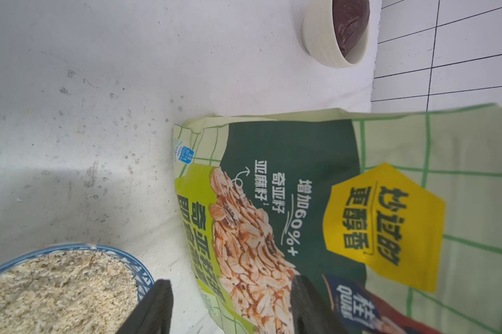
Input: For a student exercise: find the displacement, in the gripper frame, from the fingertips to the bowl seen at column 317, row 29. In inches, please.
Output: Right: 4.7 inches, up: 3.9 inches, forward: 10.3 inches.
